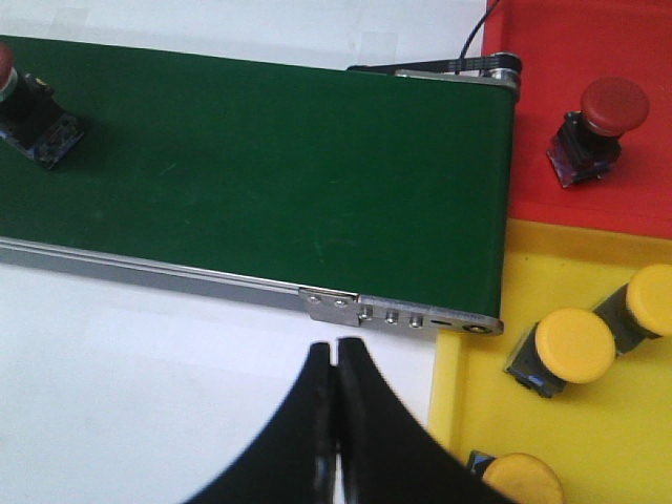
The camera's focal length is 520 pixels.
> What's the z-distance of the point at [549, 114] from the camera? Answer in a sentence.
The point at [549, 114] is at a depth of 40 centimeters.
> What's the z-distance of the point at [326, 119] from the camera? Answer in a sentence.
The point at [326, 119] is at a depth of 33 centimeters.
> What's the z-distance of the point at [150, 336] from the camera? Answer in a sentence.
The point at [150, 336] is at a depth of 36 centimeters.
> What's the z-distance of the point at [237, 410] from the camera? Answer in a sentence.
The point at [237, 410] is at a depth of 34 centimeters.
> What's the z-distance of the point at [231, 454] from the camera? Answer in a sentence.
The point at [231, 454] is at a depth of 33 centimeters.
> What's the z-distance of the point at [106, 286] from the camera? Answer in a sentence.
The point at [106, 286] is at a depth of 38 centimeters.
